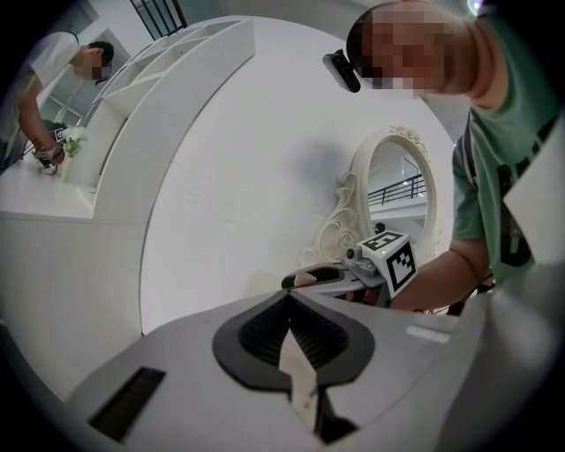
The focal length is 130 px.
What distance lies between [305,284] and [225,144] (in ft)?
1.767

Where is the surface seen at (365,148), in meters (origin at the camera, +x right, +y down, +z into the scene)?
(0.317, -0.296, 0.425)

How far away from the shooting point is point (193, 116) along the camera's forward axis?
42.3 centimetres

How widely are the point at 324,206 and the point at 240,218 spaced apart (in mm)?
290

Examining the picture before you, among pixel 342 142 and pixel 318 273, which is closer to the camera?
pixel 318 273

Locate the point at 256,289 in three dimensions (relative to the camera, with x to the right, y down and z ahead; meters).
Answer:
(-0.094, 0.222, 0.432)

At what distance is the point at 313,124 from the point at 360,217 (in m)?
0.409

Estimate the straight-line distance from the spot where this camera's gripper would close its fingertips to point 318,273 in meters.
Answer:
0.123

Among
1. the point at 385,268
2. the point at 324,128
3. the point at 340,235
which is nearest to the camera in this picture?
the point at 385,268

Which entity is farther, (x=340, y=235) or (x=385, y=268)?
(x=340, y=235)

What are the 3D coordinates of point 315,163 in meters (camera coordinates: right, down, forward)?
(0.115, -0.224, 0.450)

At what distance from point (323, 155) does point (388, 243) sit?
1.333 feet

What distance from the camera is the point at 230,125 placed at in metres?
0.444

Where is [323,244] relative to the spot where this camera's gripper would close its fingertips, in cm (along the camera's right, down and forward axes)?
(11.8, 0.6, 30.0)

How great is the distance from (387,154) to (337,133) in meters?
0.251

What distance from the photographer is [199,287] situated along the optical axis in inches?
16.73

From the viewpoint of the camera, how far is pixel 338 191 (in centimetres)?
44.0

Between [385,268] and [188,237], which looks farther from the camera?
[188,237]

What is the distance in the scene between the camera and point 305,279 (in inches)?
7.32

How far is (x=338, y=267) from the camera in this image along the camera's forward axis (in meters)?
0.205

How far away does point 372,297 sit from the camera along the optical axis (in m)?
0.152

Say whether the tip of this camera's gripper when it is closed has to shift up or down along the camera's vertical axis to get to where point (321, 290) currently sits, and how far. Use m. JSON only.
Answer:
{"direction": "down", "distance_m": 0.029}

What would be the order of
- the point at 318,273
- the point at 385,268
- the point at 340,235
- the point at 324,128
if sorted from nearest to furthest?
the point at 385,268
the point at 318,273
the point at 340,235
the point at 324,128

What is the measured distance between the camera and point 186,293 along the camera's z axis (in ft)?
1.386

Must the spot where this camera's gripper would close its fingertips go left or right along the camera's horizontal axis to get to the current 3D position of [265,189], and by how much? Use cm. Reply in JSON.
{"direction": "left", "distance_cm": 7.1}

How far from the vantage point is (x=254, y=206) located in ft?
1.441

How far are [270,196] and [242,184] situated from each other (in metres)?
0.109
